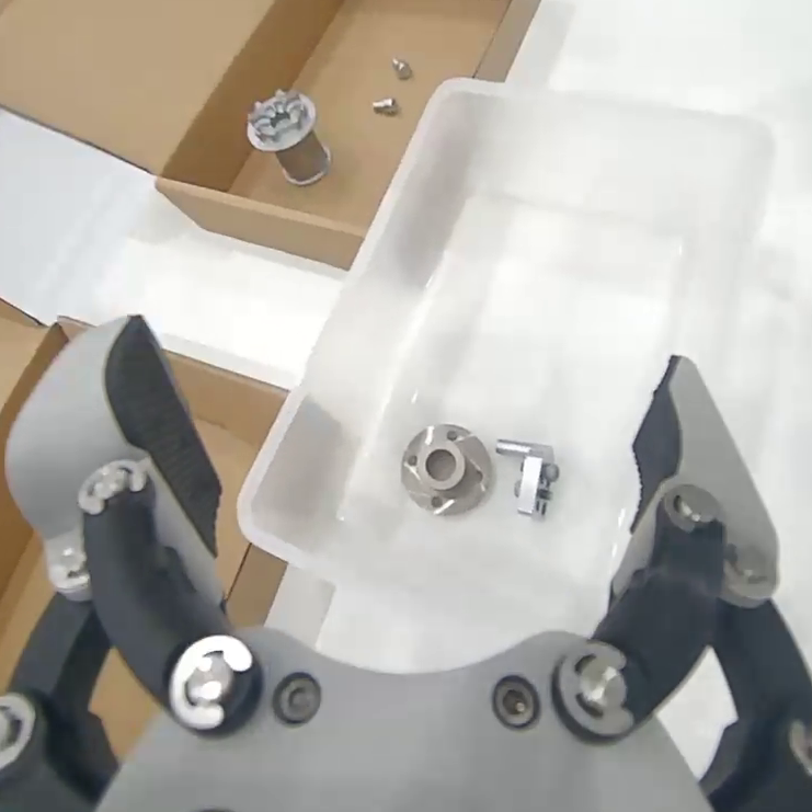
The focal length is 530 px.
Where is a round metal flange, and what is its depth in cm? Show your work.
Pixel: (446, 467)
Endpoints: (410, 494), (484, 445)
Apparent size = sqrt((484 - 410)^2 + (494 - 445)^2) = 89 px
Actual size ≈ 5.4 cm
Distance = focal length * actual size / apparent size = 530 * 5.4 / 89 = 32.2 cm
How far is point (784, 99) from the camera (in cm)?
37.1
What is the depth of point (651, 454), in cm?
10.6
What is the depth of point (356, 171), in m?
0.42
